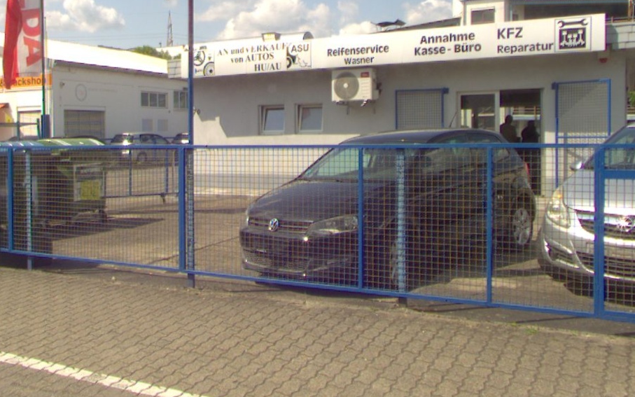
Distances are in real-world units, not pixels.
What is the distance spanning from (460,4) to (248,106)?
2588 inches

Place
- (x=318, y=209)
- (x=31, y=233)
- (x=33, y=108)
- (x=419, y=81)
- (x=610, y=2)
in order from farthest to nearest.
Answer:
(x=610, y=2) > (x=33, y=108) > (x=419, y=81) > (x=31, y=233) > (x=318, y=209)

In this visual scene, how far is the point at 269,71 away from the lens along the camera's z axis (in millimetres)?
15356

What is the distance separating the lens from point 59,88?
28696 mm

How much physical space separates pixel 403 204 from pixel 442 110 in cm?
957

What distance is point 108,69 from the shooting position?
3120 centimetres

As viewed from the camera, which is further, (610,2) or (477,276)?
(610,2)

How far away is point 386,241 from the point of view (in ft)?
20.6

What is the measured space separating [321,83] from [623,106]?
5926 mm

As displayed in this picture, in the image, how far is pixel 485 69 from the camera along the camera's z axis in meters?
14.3

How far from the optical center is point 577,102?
13723 mm

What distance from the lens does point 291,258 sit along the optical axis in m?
5.90

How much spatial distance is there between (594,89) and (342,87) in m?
4.75

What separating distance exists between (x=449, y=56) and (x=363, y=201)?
8.98m

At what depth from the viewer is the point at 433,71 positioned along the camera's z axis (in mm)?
14700

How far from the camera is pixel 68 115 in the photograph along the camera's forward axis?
2939cm

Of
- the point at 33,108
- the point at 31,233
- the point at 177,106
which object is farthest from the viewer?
the point at 177,106

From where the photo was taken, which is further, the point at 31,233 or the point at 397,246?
the point at 31,233

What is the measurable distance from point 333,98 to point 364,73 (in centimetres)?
85

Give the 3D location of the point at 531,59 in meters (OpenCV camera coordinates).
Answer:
(4.07, -2.61, 13.96)

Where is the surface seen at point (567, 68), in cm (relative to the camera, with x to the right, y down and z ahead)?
(466, -240, 1373)

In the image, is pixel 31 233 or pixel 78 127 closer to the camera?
pixel 31 233

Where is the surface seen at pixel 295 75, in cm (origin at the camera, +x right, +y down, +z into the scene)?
(-52, -274, 1589)
